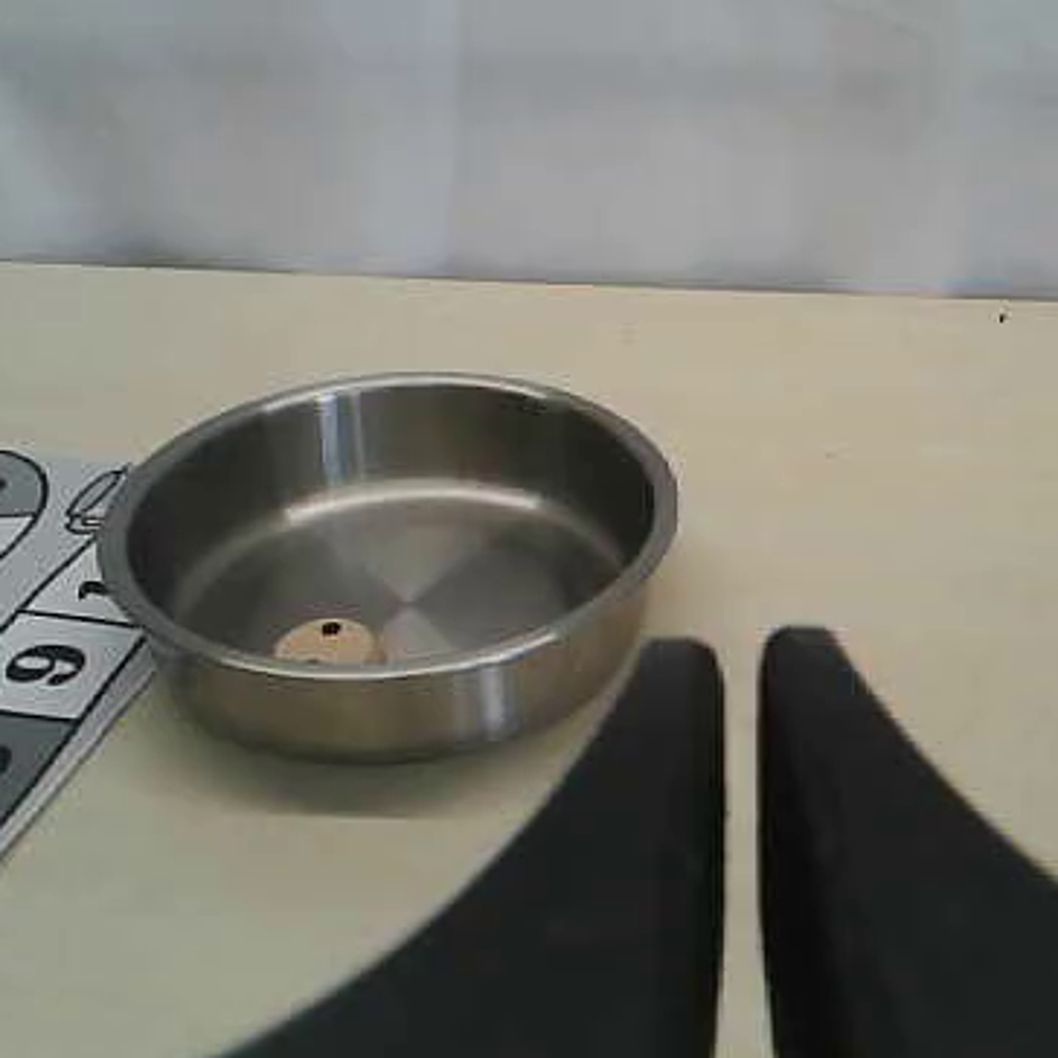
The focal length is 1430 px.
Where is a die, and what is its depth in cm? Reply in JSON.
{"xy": [329, 637], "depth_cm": 42.0}
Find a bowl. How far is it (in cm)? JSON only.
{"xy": [428, 701], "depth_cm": 39.1}
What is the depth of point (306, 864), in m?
0.383
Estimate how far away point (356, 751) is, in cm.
40.1
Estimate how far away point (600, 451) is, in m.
0.507
